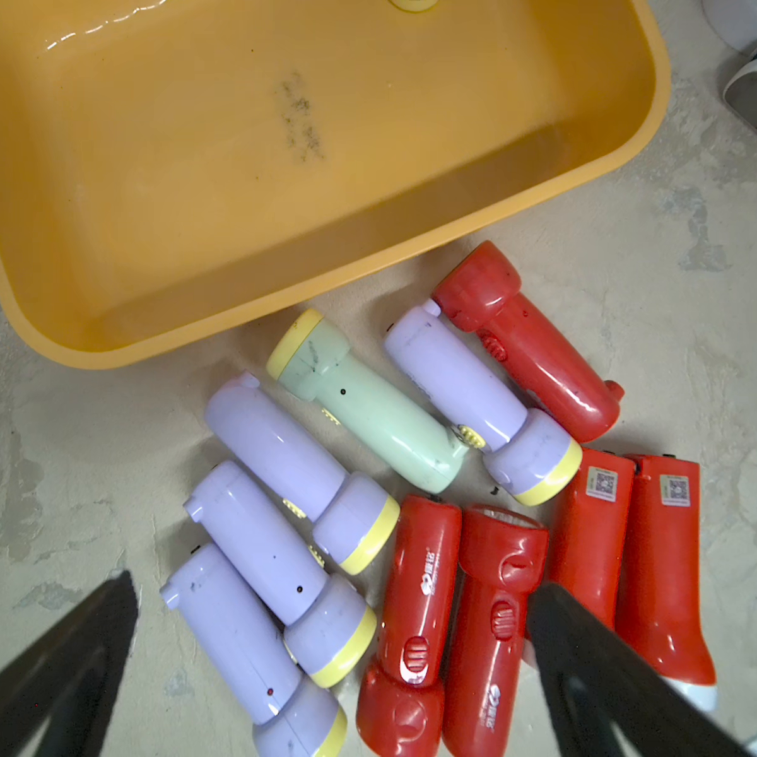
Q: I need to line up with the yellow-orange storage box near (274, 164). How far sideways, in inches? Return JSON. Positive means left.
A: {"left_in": 1.6}
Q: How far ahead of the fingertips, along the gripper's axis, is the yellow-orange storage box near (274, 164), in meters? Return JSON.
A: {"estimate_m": 0.243}
